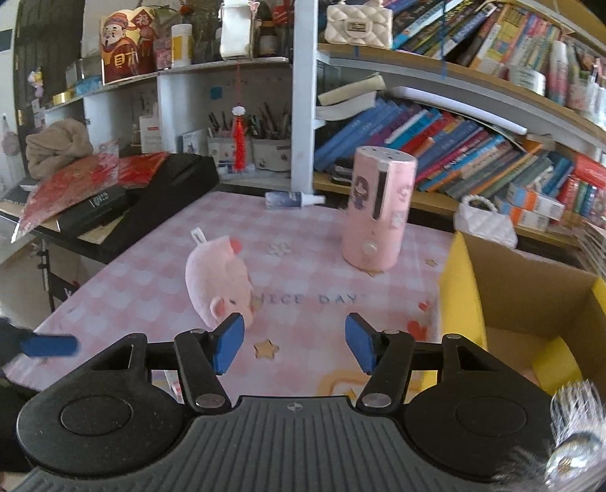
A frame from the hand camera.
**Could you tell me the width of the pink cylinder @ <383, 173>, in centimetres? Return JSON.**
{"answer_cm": 8.2}

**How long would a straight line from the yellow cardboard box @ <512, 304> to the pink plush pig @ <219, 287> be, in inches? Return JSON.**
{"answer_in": 13.4}

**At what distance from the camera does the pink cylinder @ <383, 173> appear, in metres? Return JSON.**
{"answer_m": 0.314}

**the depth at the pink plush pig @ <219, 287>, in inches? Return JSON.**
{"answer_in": 10.8}

